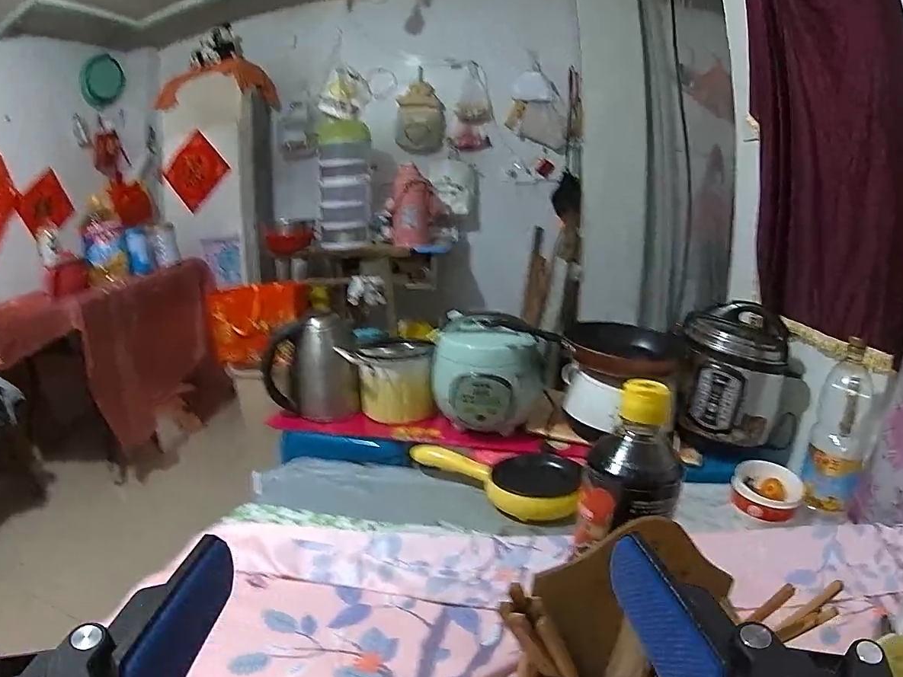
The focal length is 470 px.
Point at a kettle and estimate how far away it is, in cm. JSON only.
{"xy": [321, 387], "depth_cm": 97.3}
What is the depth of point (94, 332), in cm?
125.0
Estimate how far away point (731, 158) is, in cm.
169.9
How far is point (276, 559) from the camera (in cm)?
51.8
